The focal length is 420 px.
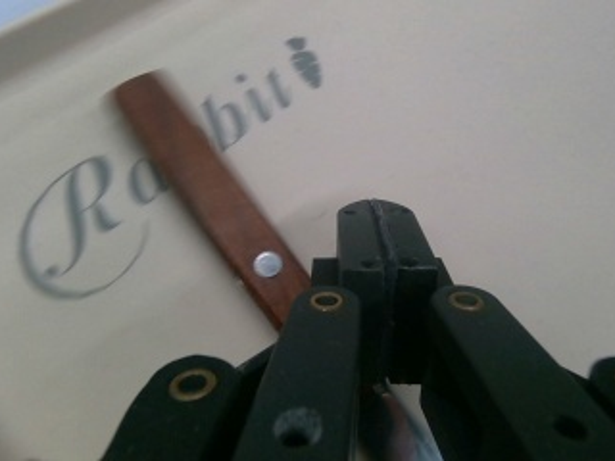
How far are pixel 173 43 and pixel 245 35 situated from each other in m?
0.022

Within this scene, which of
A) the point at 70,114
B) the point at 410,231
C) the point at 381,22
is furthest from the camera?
the point at 381,22

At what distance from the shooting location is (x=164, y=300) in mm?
104

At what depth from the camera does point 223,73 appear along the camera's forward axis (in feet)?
0.418

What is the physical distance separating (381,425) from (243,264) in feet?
0.162

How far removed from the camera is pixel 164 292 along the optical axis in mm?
105

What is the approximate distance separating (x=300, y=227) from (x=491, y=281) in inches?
2.25

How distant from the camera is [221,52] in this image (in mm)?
130

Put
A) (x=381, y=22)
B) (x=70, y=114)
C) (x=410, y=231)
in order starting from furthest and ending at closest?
1. (x=381, y=22)
2. (x=70, y=114)
3. (x=410, y=231)

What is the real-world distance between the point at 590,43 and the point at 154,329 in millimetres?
182

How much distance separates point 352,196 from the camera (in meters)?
0.120

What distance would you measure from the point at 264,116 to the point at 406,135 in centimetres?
4.4

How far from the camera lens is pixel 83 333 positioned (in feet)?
0.327

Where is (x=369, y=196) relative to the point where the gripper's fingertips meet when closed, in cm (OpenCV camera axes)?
(0.3, -1.2, 1.0)

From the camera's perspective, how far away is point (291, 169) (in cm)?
12.0

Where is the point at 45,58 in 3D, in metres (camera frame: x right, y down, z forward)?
(-0.072, -0.048, 0.118)

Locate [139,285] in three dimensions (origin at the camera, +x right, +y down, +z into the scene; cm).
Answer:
(-4.1, 1.3, 10.5)

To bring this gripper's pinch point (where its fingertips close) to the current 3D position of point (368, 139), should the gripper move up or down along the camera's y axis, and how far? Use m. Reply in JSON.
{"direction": "up", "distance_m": 0.030}

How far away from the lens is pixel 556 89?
14.4 centimetres

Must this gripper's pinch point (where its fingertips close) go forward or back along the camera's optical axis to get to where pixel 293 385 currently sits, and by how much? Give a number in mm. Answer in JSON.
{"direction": "back", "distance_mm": 57}

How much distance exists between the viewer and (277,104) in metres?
0.126

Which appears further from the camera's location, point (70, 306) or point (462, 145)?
point (462, 145)

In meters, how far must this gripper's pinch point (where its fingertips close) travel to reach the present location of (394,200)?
0.019

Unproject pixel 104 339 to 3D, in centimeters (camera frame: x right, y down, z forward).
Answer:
(-4.7, 2.5, 10.0)

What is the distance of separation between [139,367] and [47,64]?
0.286 feet

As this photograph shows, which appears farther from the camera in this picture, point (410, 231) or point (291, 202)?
point (291, 202)

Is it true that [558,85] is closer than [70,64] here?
No
